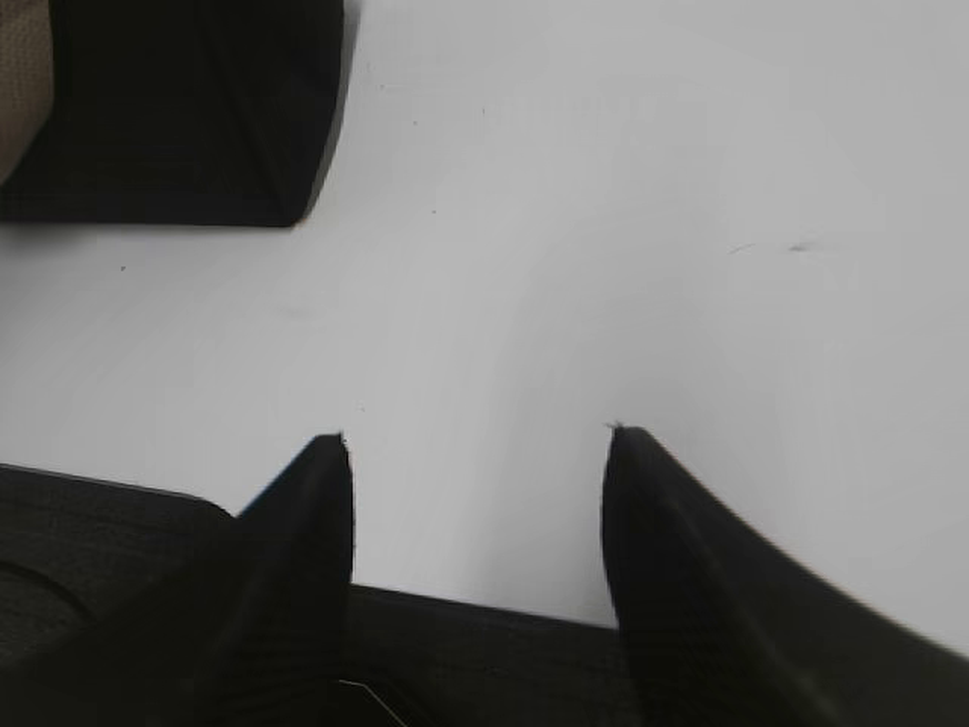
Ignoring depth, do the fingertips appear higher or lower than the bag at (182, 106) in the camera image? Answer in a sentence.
The fingertips are lower in the camera image.
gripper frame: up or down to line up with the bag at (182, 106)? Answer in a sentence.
For pointing at the bag at (182, 106), the required vertical shift in the gripper frame is up.
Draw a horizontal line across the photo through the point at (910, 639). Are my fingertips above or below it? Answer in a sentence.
The fingertips appear above the point at (910, 639) in the photo.
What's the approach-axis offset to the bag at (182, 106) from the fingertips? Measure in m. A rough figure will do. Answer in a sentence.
The approach depth from the fingertips to the bag at (182, 106) is about 0.21 metres.
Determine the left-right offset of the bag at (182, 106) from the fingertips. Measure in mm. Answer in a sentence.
The side offset from the fingertips to the bag at (182, 106) works out to 115 millimetres left.
